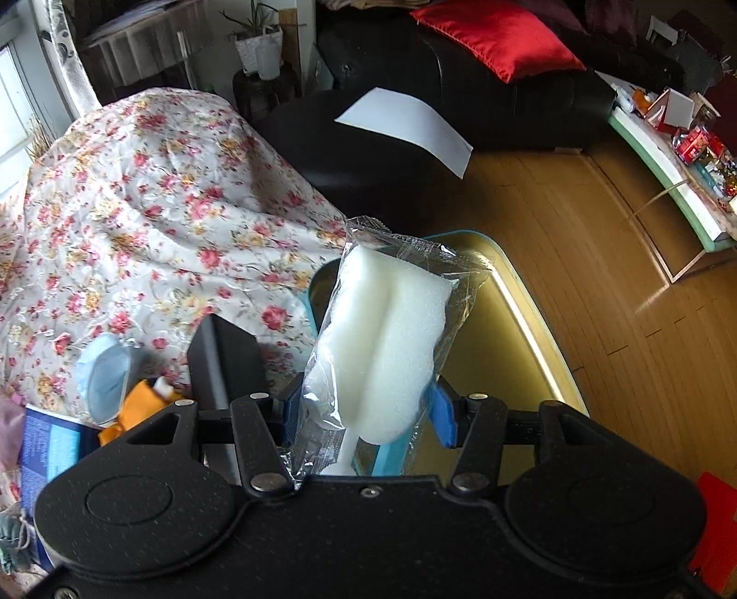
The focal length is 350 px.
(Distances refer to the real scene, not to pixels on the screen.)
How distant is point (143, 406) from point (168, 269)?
0.451 ft

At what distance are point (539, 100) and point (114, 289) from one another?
1.050 m

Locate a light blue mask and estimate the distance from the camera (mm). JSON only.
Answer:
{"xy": [104, 379], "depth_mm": 206}

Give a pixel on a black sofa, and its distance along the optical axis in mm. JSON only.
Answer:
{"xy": [460, 92], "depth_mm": 717}

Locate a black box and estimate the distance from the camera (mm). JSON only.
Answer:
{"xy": [226, 363], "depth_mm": 207}

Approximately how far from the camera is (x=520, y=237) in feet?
2.726

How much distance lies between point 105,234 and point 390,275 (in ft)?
1.222

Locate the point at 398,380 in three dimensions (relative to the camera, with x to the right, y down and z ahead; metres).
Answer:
(0.010, 0.028, 0.120)

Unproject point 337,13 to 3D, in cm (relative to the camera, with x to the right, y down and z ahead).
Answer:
(-9.9, -85.4, 75.4)

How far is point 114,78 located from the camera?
0.469 m

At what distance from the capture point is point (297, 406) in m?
0.117

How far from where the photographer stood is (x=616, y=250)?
33.12 inches

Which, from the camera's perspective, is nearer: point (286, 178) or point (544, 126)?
point (286, 178)

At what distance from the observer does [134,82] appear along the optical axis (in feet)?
1.630

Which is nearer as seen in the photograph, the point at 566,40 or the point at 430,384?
the point at 430,384

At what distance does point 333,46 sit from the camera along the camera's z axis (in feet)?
2.320

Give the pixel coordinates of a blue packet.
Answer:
[50,447]

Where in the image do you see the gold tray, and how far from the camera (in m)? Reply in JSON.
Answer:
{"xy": [501, 332], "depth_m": 0.311}

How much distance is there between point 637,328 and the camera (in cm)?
71.9

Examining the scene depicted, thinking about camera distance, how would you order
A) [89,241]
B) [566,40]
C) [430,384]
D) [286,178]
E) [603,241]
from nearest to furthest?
[430,384] < [89,241] < [286,178] < [603,241] < [566,40]

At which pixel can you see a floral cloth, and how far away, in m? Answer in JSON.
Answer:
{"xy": [152, 221], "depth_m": 0.322}

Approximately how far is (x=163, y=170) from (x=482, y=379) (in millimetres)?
445

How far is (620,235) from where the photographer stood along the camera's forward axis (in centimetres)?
87.4
